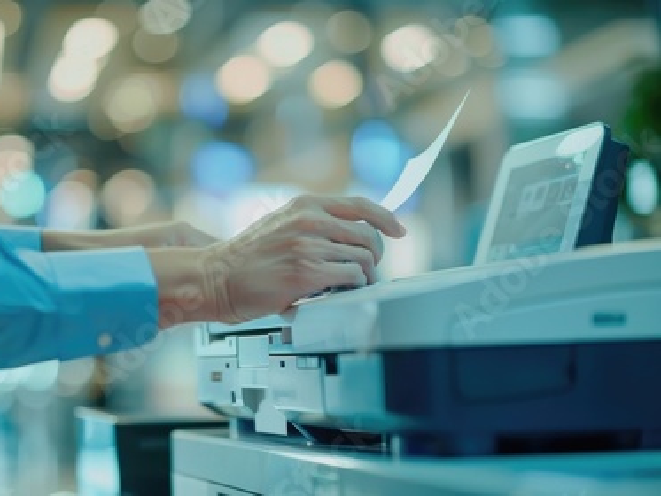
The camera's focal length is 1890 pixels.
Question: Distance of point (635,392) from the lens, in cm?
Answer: Close to 131.2 cm.

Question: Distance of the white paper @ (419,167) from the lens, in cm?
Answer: Close to 158.8 cm.

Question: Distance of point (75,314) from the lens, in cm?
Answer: Close to 133.3 cm.

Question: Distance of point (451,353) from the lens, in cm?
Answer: Close to 127.6 cm.

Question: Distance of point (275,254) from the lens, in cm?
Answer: Close to 140.7 cm.

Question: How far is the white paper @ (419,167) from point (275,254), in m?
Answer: About 0.232 m, straight-line.

